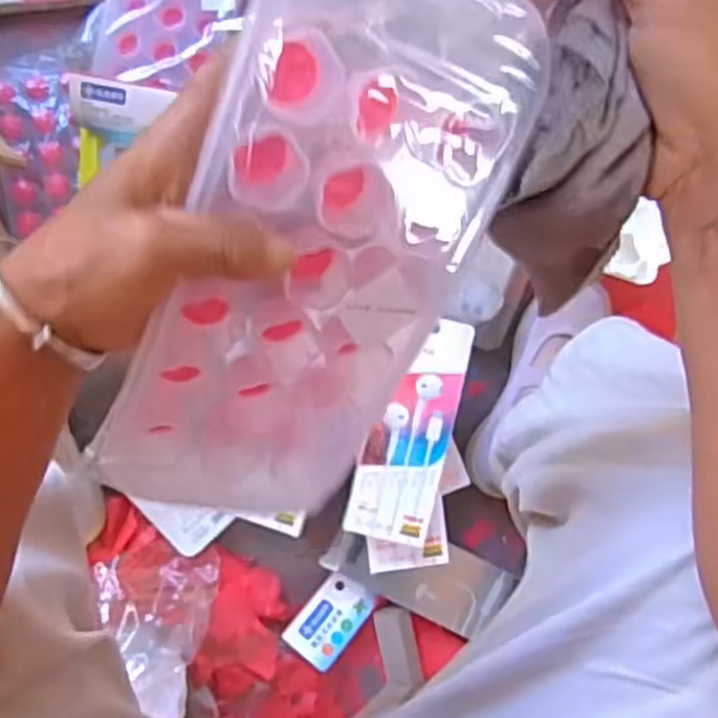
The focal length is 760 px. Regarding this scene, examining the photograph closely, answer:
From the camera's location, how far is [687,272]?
1.012 ft

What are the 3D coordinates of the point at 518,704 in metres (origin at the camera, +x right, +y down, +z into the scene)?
(0.077, 0.172, 0.379)

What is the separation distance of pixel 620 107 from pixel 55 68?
24.39 inches

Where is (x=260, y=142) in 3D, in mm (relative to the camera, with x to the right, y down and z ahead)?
(-35, -74, 262)

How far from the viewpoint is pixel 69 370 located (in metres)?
0.274

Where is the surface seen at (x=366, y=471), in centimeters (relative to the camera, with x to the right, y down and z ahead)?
(0.4, 10.6, 70.5)

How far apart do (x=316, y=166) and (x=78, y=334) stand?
10.6cm

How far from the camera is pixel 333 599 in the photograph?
0.759 meters

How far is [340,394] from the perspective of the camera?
34.1cm

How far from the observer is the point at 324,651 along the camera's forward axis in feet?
2.417

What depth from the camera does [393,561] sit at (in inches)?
28.34

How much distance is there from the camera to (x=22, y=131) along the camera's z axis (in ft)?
2.363

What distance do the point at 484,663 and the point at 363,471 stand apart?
0.318 m

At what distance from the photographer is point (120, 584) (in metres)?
0.721

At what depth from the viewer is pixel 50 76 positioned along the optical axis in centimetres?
72.2
